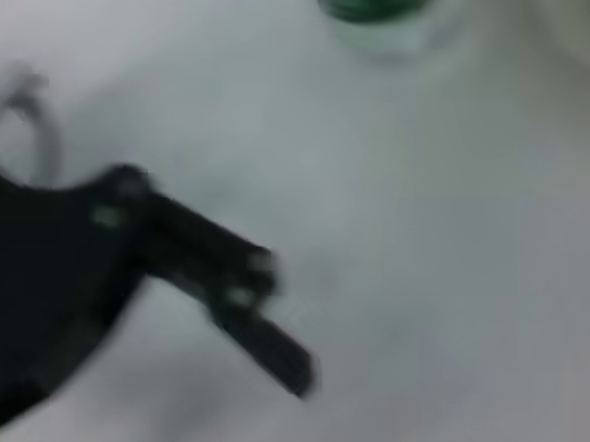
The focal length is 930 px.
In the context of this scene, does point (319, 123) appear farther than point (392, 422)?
Yes

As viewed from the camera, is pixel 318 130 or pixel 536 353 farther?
pixel 318 130

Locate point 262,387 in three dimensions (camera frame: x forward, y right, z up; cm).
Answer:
(32.9, -1.1, -5.8)

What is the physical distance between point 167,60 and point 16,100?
76mm

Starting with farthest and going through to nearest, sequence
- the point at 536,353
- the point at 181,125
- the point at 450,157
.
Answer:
1. the point at 181,125
2. the point at 450,157
3. the point at 536,353

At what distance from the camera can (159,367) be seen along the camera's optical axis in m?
0.347

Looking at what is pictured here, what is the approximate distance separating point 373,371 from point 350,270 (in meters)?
0.039

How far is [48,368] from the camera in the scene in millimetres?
218

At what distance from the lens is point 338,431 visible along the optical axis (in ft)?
1.025

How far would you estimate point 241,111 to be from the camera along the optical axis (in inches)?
15.36

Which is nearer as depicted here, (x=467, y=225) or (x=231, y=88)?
(x=467, y=225)

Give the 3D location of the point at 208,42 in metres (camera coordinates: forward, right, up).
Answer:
(0.415, -0.039, 0.080)

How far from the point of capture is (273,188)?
0.366 meters

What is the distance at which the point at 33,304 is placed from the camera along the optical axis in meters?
0.222

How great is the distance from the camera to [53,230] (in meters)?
0.232

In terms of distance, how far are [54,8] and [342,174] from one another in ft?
0.625

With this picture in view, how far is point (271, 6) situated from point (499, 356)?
0.192 meters

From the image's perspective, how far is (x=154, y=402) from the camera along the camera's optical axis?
341mm

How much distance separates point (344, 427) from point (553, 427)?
2.66 inches

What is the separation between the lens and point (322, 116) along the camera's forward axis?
1.229ft

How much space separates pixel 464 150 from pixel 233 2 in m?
0.140

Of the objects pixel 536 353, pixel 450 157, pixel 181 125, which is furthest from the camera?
pixel 181 125

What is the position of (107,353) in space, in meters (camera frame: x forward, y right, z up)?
(0.357, -0.070, -0.050)
